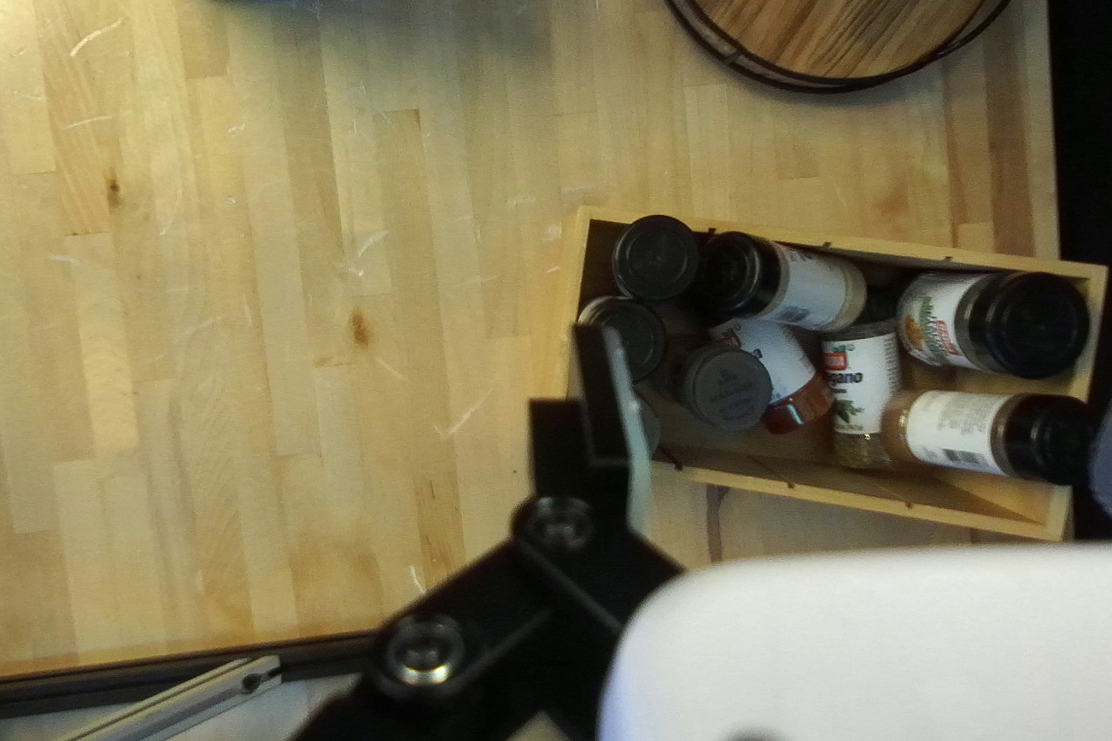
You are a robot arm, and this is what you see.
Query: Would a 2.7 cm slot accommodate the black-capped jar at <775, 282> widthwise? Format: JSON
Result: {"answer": false}
